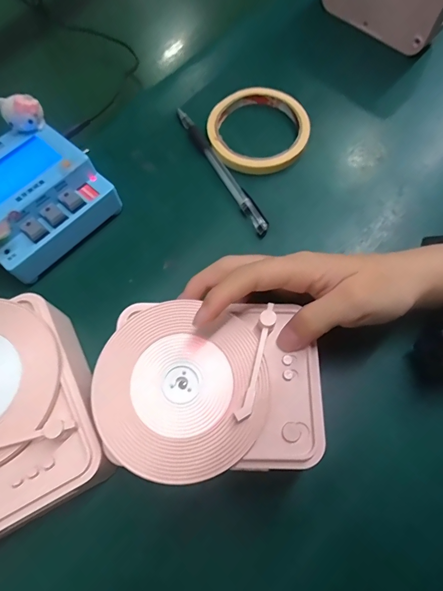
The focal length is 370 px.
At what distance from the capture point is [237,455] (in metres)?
0.20

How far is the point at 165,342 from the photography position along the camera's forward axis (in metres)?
0.22

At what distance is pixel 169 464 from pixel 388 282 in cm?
16.0

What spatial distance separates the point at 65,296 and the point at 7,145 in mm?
129

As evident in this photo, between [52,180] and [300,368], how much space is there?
223 mm

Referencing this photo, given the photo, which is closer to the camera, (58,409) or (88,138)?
(58,409)

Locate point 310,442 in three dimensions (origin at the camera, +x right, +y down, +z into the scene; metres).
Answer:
(0.050, 0.082, 0.205)

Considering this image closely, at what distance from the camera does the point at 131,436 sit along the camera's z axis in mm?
201

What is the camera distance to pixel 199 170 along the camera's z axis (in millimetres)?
326

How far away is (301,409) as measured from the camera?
212 millimetres

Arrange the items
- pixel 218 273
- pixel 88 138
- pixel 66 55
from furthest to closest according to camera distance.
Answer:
pixel 66 55
pixel 88 138
pixel 218 273

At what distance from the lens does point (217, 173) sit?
32.2 cm

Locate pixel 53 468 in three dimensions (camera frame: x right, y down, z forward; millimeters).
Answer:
(-93, 95, 201)

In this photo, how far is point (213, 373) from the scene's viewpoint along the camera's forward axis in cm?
21.5

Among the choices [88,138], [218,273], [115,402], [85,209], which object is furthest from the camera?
[88,138]

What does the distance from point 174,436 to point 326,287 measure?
0.394 feet

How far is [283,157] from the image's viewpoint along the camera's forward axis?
0.32 m

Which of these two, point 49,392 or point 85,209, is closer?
point 49,392

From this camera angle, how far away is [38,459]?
0.20 m

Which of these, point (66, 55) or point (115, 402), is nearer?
point (115, 402)

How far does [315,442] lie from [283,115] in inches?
11.88

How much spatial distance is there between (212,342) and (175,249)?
11.4 cm

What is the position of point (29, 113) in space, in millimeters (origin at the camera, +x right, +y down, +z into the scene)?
(-147, -139, 280)
